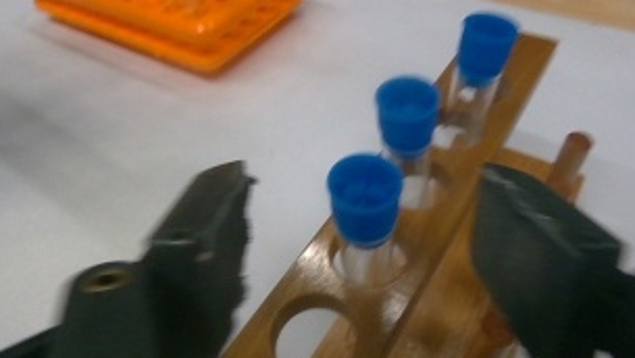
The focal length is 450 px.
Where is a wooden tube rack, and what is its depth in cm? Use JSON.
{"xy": [427, 323], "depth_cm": 18.7}
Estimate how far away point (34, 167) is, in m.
0.296
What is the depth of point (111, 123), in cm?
32.0
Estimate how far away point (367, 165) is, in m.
0.101
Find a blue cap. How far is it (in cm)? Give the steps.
Position in the image: (363, 180)
Edges: (364, 155), (364, 246)
Size in the image = 246 - 155 = 91 px
Physical size ≈ 2.1 cm
Depth = focal length * physical size / size in the image = 450 * 2.1 / 91 = 10.4 cm
